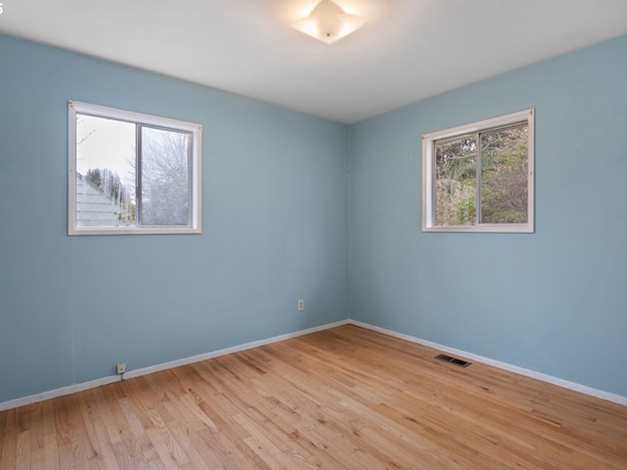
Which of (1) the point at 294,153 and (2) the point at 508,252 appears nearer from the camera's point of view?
(2) the point at 508,252

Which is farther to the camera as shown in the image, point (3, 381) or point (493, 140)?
point (493, 140)

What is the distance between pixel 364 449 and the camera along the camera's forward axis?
1998 millimetres

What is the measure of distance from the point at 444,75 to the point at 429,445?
298cm

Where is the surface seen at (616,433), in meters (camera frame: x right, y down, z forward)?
(1.88, 1.23, 2.19)

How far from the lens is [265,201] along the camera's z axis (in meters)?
3.83

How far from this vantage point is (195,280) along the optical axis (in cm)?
330

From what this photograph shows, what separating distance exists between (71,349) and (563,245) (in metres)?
3.99

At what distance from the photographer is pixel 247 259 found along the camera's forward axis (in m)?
3.69

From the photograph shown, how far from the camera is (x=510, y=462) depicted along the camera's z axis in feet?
6.22

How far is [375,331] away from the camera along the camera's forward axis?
430cm

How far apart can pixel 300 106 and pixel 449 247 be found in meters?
2.27

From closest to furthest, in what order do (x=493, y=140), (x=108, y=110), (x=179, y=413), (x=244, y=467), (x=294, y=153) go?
(x=244, y=467), (x=179, y=413), (x=108, y=110), (x=493, y=140), (x=294, y=153)

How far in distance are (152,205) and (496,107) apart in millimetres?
3300

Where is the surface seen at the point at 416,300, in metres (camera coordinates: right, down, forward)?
(1.15, 0.73, 3.88)

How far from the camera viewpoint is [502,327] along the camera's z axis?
319cm

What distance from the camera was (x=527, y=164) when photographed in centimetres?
308

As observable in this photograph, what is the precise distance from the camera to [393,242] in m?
4.12

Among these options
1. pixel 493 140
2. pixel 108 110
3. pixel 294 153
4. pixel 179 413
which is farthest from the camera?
pixel 294 153

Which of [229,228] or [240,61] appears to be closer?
[240,61]

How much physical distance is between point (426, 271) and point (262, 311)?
6.10 feet

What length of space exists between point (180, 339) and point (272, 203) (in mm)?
1691

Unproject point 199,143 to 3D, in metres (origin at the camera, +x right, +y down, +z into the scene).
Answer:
(-1.12, -0.89, 3.33)
